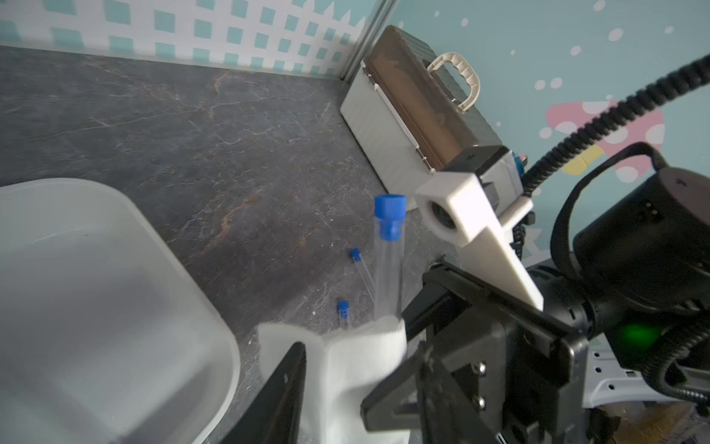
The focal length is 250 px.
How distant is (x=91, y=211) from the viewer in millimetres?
240

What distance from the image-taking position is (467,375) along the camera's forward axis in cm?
13.3

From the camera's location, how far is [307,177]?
470mm

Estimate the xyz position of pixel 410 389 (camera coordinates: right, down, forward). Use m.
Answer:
(0.027, 0.082, 0.125)

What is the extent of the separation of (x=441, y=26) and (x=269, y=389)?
747 mm

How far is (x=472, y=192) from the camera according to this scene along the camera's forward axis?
11.9 cm

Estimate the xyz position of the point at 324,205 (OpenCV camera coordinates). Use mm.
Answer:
(-62, -17, 457)

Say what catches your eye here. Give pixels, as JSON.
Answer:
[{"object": "upright test tube", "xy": [388, 276]}]

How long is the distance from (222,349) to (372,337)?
0.601 feet

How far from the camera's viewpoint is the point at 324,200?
46.5cm

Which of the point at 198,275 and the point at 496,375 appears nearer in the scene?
the point at 496,375

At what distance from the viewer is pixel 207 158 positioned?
0.38 metres

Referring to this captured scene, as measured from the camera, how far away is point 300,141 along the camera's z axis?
510 mm

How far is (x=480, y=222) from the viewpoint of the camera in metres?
0.12

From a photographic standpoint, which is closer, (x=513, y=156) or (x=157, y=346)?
(x=513, y=156)

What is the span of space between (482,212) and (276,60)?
65.6 cm

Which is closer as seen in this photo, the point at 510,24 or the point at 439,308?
the point at 439,308

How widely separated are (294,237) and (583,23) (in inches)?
24.76
